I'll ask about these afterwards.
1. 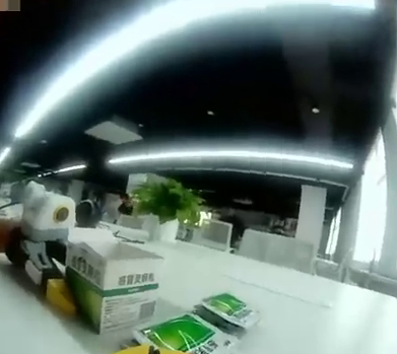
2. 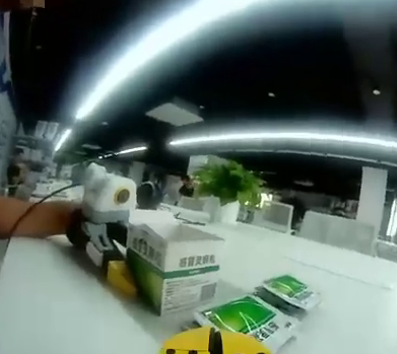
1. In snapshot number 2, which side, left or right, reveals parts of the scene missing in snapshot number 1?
Left
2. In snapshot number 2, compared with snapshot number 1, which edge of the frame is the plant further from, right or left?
Left
